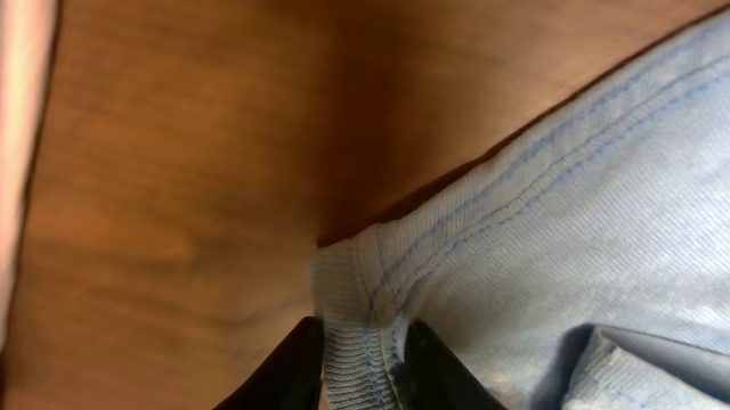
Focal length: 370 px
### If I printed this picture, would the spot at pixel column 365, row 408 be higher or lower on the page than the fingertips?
In the picture, the spot at pixel column 365, row 408 appears lower than the fingertips.

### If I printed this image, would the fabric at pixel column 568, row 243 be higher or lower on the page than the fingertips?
In the image, the fabric at pixel column 568, row 243 appears higher than the fingertips.

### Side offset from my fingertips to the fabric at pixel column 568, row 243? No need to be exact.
It's 5 cm right.

